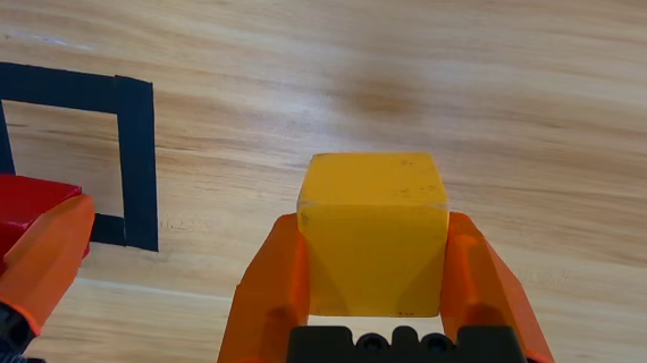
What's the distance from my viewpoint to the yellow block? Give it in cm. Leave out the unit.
12.2
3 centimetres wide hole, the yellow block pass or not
no
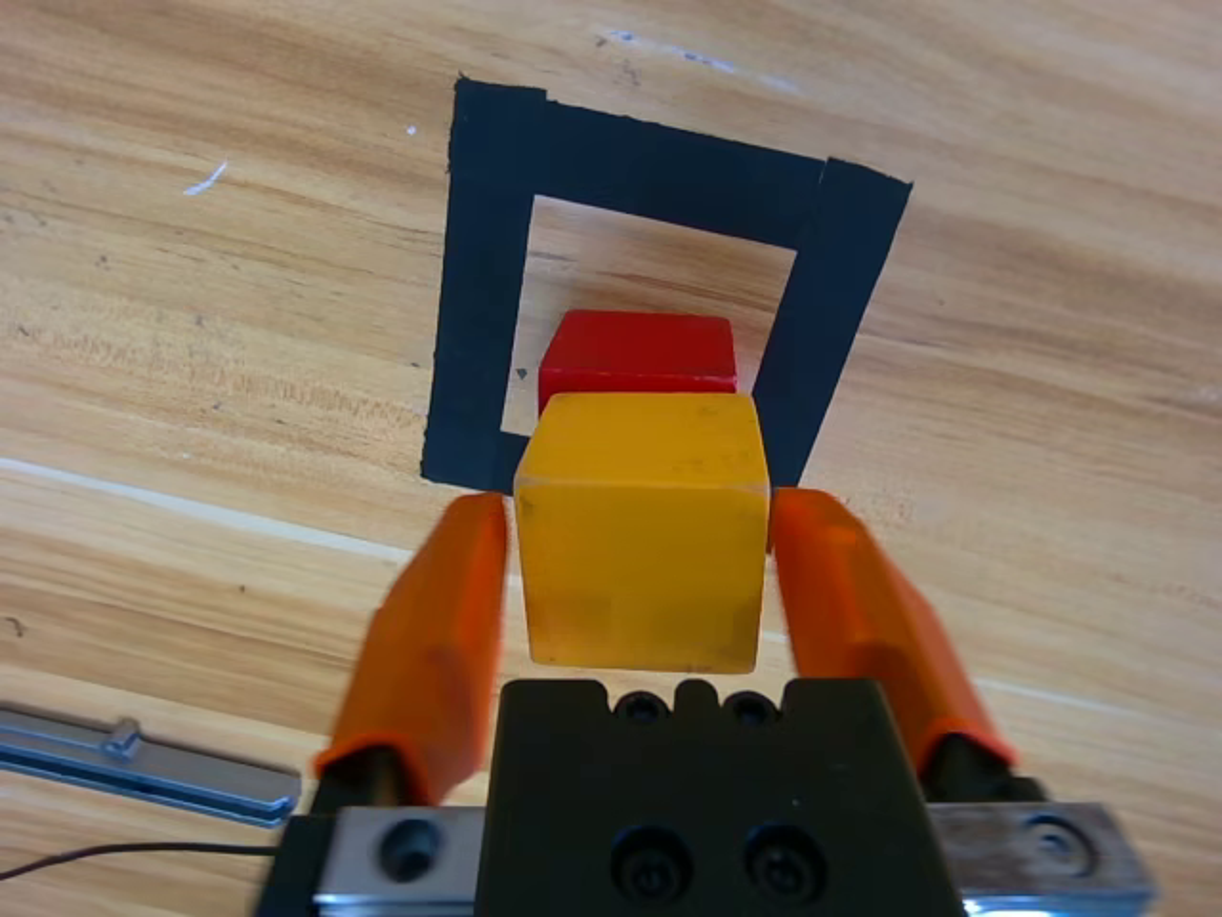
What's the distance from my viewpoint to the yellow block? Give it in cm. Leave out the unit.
11.8
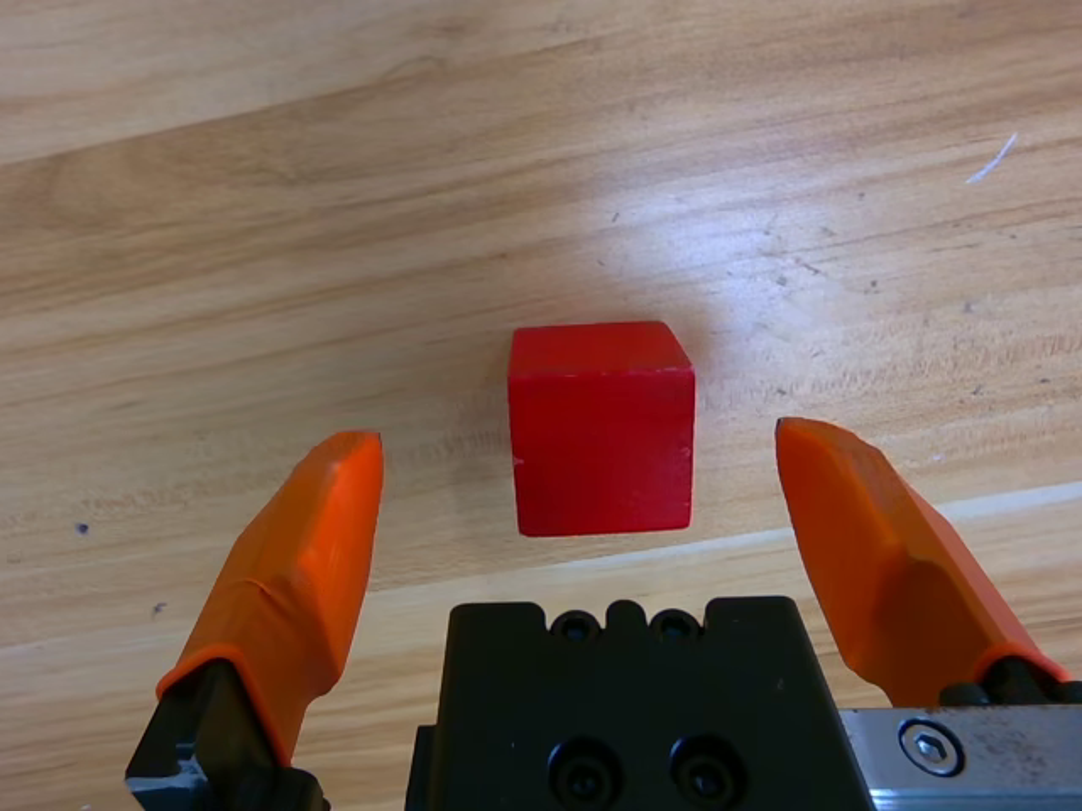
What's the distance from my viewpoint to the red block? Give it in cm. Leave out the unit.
14.1
